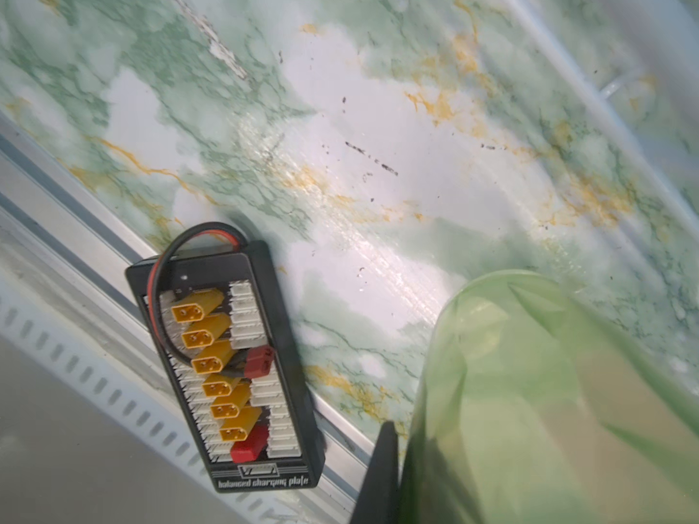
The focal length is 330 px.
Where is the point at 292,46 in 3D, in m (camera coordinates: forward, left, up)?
(0.142, 0.023, 0.087)

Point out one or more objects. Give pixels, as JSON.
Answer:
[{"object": "green tumbler", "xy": [539, 373]}]

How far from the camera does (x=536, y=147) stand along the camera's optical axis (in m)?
0.128

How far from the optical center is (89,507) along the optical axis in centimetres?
30.4

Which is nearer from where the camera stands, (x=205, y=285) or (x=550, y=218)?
(x=550, y=218)

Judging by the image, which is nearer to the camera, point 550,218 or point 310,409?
point 550,218

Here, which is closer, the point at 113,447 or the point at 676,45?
the point at 676,45

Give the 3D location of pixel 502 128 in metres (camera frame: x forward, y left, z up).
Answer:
(0.129, -0.066, 0.054)

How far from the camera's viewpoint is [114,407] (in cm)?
25.3

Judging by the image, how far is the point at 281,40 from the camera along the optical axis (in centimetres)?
14.3

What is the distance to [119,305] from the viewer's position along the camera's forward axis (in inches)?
8.65

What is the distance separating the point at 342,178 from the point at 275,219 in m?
0.042

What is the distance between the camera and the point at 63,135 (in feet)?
0.616

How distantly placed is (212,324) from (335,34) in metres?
0.139

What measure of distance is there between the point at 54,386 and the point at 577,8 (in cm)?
36.1

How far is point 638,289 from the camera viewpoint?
0.445 ft

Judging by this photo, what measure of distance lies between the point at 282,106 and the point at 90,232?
0.134 metres

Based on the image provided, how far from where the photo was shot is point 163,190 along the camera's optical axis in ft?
0.604
